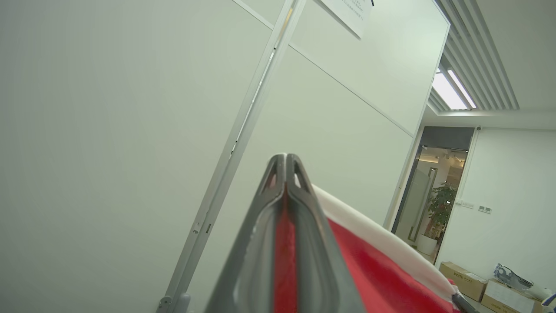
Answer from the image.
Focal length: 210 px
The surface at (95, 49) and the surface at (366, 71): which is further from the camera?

The surface at (366, 71)

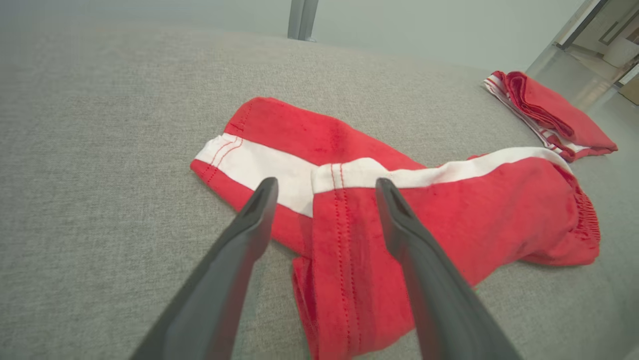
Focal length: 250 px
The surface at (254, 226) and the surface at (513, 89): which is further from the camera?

The surface at (513, 89)

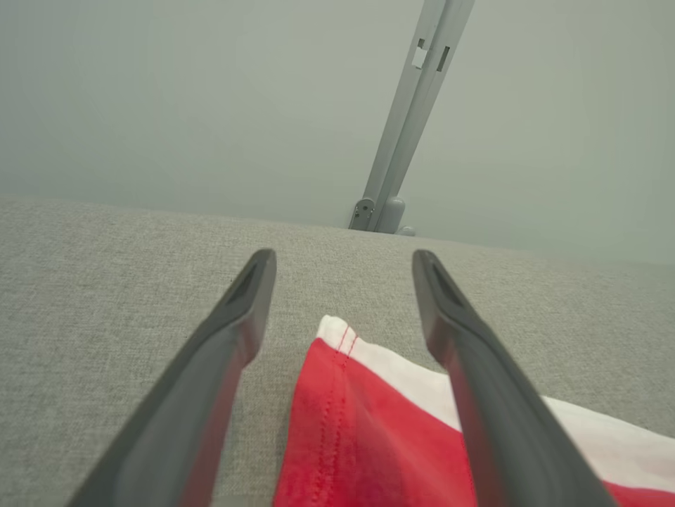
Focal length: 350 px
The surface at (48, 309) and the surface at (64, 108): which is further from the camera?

The surface at (64, 108)

